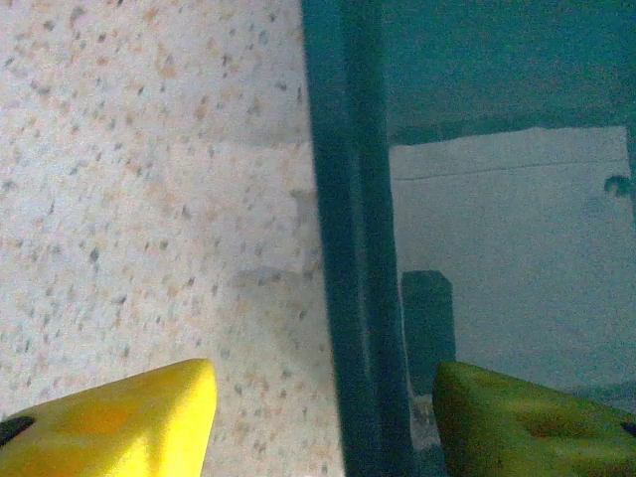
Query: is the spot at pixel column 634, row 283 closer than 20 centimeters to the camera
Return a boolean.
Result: true
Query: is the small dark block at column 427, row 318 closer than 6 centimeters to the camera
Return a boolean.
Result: false
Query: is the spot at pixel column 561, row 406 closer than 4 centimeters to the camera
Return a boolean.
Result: false
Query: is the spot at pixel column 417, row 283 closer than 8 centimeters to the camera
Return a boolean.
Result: false
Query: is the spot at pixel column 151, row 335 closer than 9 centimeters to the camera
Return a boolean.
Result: false
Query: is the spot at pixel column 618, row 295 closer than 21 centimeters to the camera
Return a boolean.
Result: true
